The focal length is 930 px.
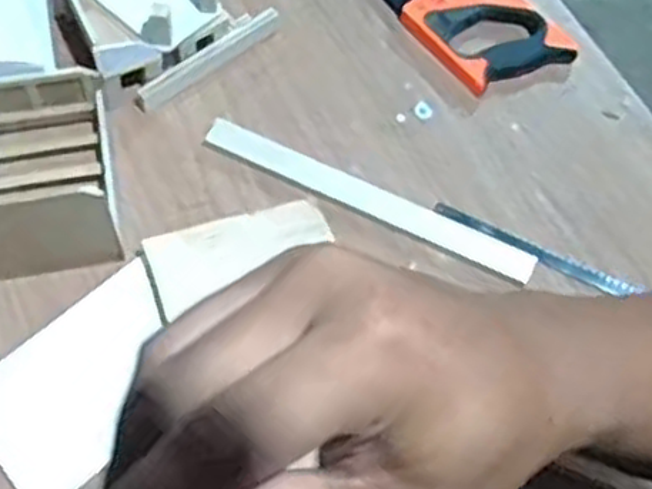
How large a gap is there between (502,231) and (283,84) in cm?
25.5

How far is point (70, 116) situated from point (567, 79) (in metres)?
0.478

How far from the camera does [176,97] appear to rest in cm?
88.3

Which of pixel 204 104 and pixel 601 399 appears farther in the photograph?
pixel 204 104

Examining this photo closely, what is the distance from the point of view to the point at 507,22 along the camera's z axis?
2.969 ft

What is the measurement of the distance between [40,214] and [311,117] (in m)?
0.292

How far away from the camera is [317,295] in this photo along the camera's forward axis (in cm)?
23.2

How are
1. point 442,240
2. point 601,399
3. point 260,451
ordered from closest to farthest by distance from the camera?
point 260,451
point 601,399
point 442,240

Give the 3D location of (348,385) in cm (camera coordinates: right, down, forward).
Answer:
(0.5, 3.1, 21.2)

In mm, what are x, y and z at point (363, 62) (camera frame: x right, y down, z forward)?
(37, -184, 915)

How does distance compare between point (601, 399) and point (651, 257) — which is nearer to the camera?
point (601, 399)

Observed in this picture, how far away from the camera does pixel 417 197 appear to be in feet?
2.783

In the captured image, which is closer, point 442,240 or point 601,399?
point 601,399

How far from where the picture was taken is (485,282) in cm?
82.3

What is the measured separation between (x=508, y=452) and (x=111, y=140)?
64.5 cm

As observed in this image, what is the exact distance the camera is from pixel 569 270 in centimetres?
82.6

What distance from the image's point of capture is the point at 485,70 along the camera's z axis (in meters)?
0.888

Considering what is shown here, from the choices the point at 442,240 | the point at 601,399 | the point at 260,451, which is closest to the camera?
the point at 260,451

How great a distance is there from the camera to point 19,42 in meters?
0.844

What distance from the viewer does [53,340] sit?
2.492 feet

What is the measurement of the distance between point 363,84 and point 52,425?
16.73 inches

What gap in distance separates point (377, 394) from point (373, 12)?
768 mm

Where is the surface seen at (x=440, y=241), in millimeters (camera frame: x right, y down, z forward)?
(100, -5, 828)
